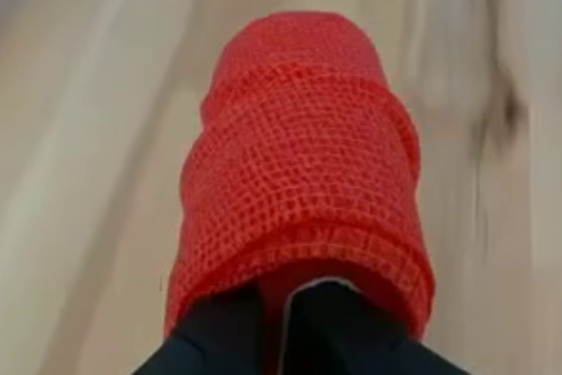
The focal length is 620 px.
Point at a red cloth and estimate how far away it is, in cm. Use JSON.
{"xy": [303, 158], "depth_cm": 10.2}
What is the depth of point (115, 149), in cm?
24.8
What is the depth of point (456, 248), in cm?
18.4
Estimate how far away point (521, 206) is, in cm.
18.5
